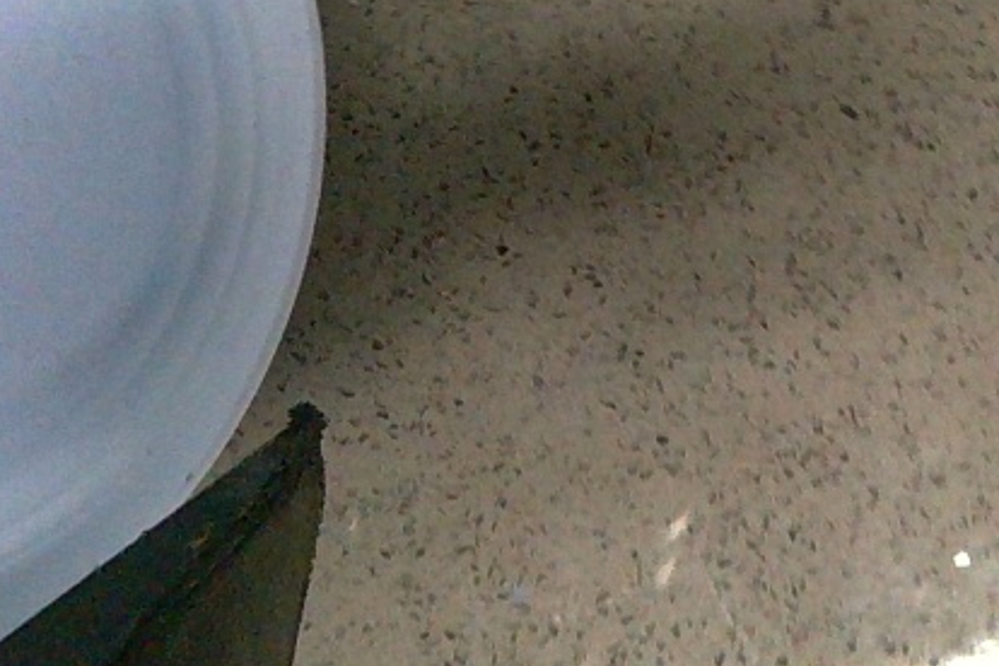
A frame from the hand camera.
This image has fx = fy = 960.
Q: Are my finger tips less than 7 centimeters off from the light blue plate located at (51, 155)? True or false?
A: false
